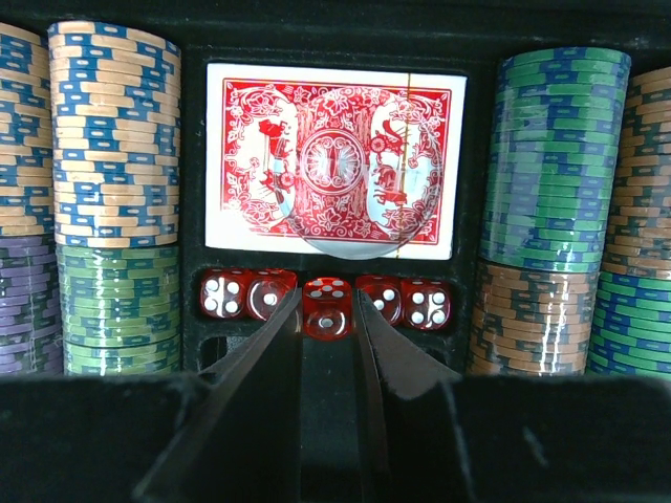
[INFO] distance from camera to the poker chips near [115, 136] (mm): 126
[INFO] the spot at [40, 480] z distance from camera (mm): 29
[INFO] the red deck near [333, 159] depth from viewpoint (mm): 143
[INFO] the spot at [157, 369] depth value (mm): 146
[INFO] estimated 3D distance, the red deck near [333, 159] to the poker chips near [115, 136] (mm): 70
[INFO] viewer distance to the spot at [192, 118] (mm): 145
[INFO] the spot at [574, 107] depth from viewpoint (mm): 122
